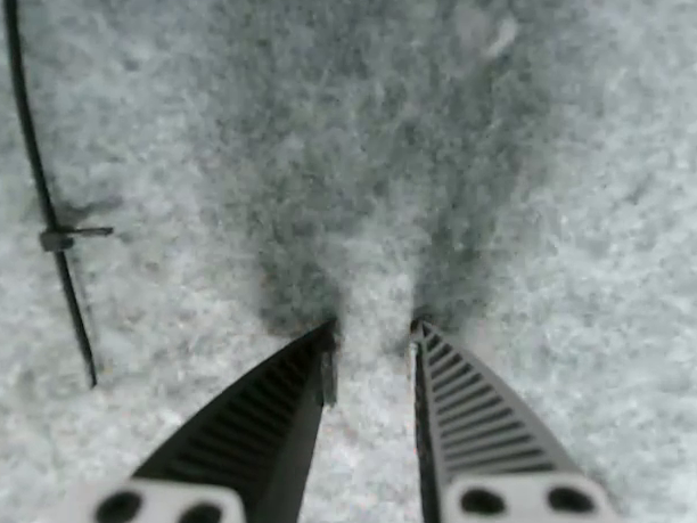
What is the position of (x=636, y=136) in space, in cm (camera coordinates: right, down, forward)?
(6.3, -2.7, 11.3)

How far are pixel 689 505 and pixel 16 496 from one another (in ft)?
0.595

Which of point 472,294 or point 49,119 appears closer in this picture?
point 49,119

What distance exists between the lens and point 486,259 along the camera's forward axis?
0.386ft

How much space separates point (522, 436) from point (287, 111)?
7.5cm

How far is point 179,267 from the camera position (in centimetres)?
11.2

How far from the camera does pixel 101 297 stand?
11.1 cm

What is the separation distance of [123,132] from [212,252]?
0.097ft

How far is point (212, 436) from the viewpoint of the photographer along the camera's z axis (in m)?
0.092

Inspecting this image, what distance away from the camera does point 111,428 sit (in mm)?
122

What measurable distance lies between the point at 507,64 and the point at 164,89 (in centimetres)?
6.9

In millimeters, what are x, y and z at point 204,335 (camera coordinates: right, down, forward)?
(-33, 17, 117)

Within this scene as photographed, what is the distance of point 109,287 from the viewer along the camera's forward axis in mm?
112

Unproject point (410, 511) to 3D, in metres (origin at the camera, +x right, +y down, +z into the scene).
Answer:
(0.017, 0.066, 0.137)

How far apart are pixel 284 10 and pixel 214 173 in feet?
0.112

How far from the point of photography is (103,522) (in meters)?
0.071

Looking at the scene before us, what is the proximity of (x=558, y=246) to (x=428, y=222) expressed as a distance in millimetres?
31

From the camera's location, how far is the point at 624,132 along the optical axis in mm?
112

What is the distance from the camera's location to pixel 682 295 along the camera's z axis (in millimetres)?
126
